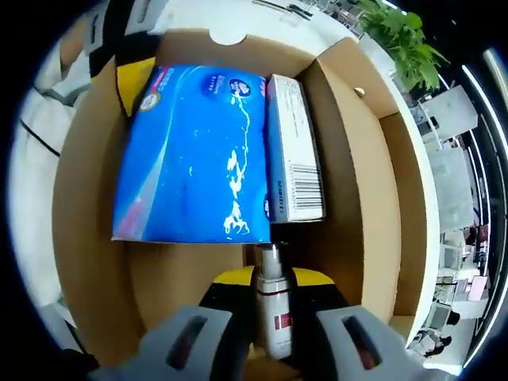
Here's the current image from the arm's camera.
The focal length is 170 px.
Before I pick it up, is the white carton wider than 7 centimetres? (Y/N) N
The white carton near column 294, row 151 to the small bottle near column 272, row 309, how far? Approximately 10.4 centimetres
